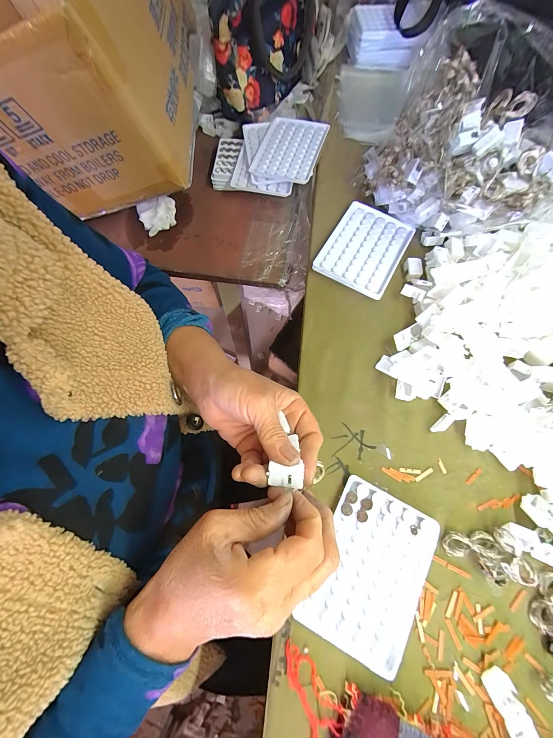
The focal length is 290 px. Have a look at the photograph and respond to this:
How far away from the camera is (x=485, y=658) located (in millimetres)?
243

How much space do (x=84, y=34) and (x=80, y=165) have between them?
12.6 cm

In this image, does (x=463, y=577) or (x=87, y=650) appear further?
(x=463, y=577)

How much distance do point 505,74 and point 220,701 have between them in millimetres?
1403

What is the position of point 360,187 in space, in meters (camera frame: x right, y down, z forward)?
(0.120, -0.259, 0.408)

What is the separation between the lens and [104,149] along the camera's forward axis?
0.322 meters

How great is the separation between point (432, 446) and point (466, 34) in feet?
1.505

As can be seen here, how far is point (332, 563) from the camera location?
175 millimetres

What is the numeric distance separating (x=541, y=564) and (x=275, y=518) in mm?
270

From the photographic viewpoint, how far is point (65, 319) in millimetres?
214

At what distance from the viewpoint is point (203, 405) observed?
0.257m

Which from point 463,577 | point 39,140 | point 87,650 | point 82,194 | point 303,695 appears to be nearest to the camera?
point 87,650

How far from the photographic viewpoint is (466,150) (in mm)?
317

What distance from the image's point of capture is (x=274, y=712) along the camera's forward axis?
23.1 cm

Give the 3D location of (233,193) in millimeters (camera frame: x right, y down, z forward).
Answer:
(-71, -288, 470)

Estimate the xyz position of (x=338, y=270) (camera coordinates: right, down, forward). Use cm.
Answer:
(7.7, -12.3, 35.7)

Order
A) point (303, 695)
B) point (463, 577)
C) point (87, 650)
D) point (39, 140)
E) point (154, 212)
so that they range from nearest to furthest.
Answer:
point (87, 650), point (303, 695), point (463, 577), point (39, 140), point (154, 212)

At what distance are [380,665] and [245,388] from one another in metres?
0.254

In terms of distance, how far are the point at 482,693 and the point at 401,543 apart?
0.121 metres

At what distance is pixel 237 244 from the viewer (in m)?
0.427

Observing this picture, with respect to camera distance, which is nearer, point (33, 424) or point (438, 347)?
point (33, 424)

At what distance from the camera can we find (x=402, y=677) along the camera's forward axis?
9.27 inches
